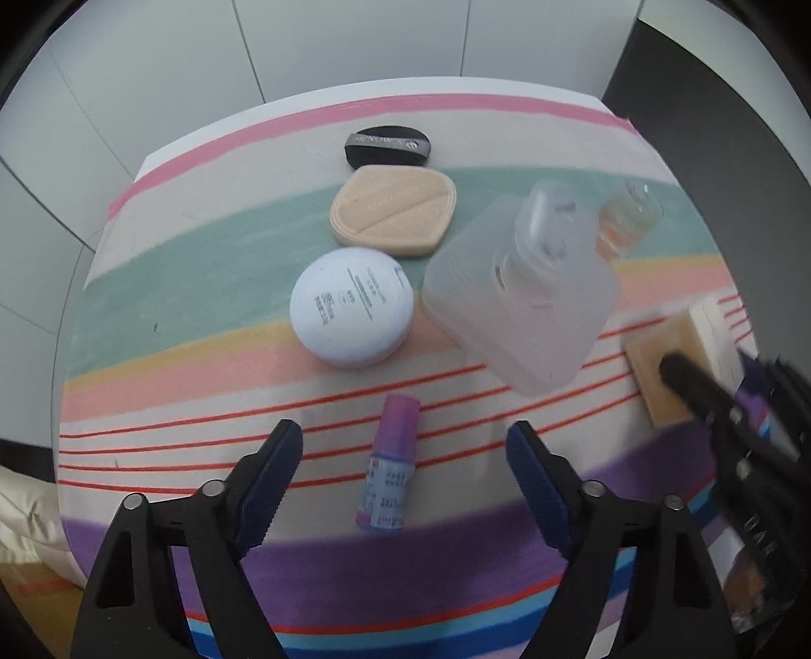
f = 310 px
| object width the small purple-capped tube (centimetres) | 2 |
